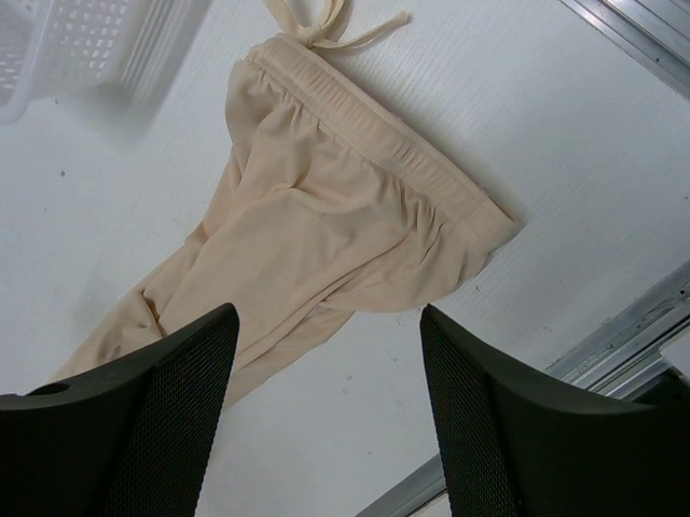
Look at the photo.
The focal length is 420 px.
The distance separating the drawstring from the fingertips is 25.0cm.
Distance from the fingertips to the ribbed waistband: 16.3cm.
